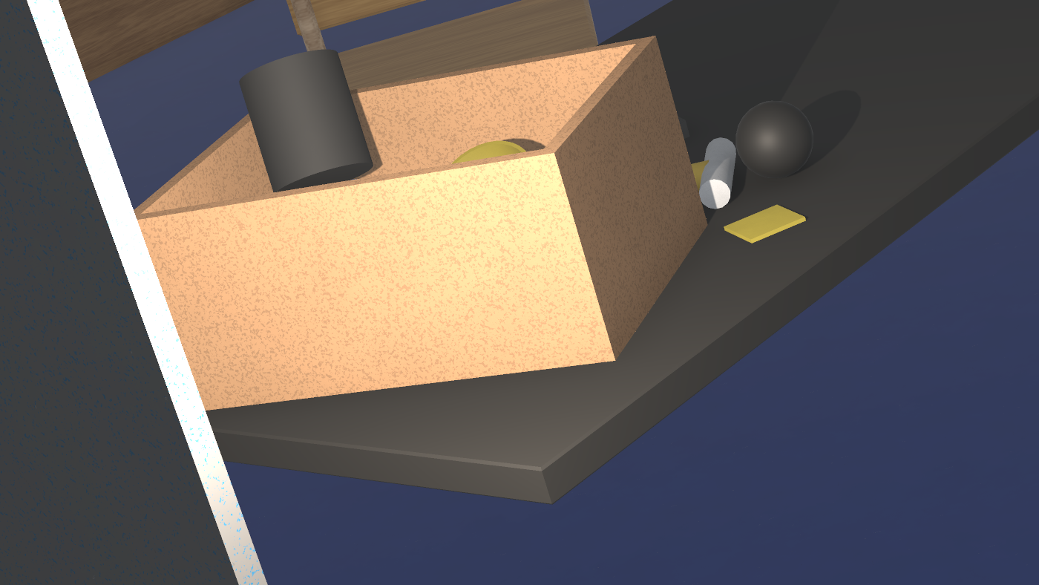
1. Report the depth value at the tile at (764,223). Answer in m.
Its depth is about 2.07 metres.
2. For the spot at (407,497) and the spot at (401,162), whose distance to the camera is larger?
Probably the spot at (407,497).
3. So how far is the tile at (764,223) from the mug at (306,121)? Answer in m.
Around 0.38 metres.
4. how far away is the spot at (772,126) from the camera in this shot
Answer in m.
Close to 2.14 metres.
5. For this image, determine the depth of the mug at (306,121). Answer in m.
About 2.05 metres.
